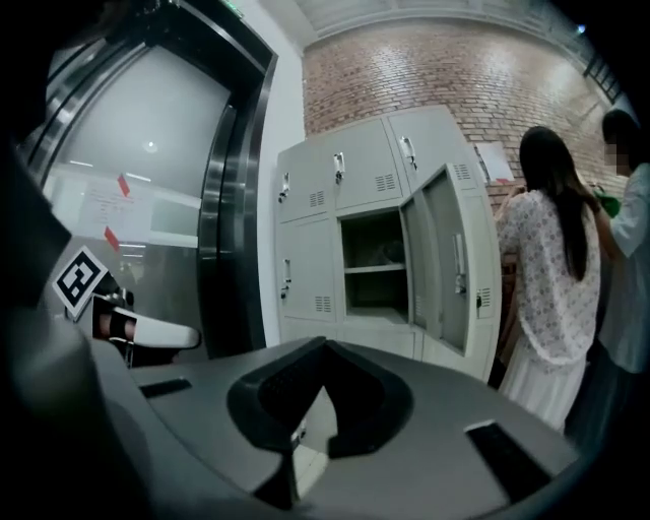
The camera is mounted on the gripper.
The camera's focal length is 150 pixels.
What's the straight distance from point [287, 117] over to the open door @ [452, 260]?

It comes to 1.452 m.

Depth to point [216, 251], please.

Point [216, 251] sits about 0.635 m away.

Next, the distance between the dark metal-framed doorway @ [229, 203] and point [257, 188].

~0.151 m

